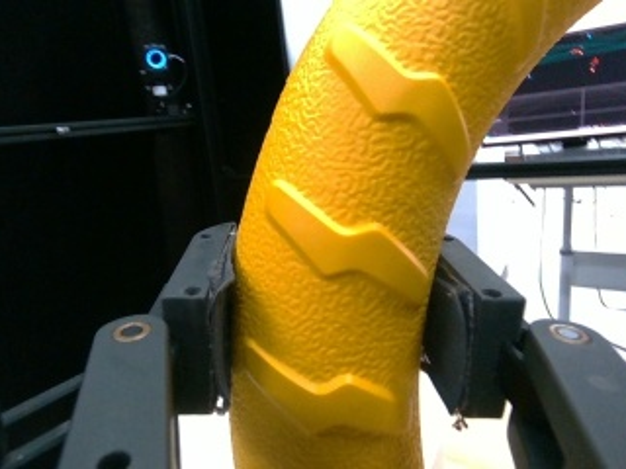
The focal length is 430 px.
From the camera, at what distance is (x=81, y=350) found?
1222 mm

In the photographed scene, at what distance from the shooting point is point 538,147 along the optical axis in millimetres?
1499

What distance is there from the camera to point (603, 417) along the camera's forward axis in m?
0.053

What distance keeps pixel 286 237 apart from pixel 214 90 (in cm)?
152.0

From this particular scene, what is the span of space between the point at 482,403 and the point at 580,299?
1666 mm

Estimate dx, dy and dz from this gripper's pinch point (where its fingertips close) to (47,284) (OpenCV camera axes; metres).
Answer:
(-0.733, 0.131, 1.012)

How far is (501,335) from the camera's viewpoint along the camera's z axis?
7.4cm

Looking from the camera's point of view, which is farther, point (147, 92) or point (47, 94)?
point (147, 92)

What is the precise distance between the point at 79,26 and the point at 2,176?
1.647ft

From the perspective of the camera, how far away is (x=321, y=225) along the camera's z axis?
68 millimetres

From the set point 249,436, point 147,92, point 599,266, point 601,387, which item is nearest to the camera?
point 601,387

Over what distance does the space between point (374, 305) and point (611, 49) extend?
1.642 meters

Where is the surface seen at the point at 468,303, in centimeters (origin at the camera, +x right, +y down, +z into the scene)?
(2.7, 1.2, 7.5)

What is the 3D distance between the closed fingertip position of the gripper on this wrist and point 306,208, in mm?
45

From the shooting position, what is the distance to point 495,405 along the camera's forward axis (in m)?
0.078

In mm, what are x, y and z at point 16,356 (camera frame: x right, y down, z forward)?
(-782, 322, 1067)

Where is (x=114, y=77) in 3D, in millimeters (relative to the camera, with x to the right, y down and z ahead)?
(-618, -490, 1279)

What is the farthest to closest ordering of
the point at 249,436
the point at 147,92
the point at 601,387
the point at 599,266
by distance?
the point at 599,266, the point at 147,92, the point at 249,436, the point at 601,387

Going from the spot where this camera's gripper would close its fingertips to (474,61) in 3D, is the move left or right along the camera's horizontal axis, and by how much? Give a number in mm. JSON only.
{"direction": "right", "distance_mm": 22}

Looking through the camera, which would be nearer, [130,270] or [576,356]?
[576,356]

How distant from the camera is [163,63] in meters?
1.326

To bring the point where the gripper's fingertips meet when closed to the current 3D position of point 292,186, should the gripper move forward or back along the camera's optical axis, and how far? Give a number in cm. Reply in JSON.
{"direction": "back", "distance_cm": 4.2}

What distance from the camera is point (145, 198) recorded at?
4.547ft

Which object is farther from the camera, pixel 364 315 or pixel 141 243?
pixel 141 243

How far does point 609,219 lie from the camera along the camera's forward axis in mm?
1504

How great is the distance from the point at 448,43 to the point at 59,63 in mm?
1373
